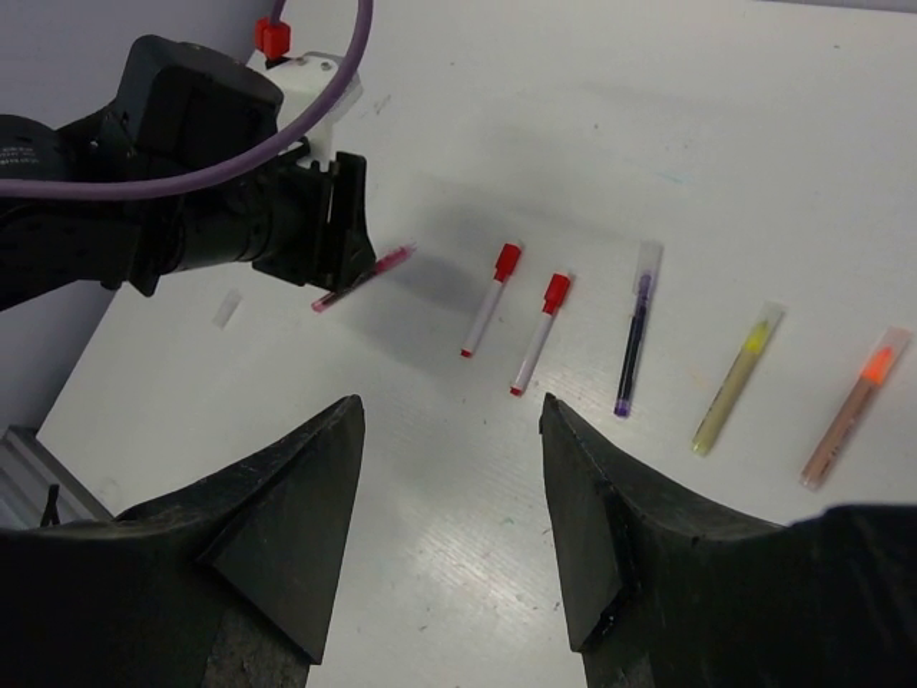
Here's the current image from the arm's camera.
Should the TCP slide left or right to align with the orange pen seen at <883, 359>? Right
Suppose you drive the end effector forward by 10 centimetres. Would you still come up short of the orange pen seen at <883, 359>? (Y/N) Y
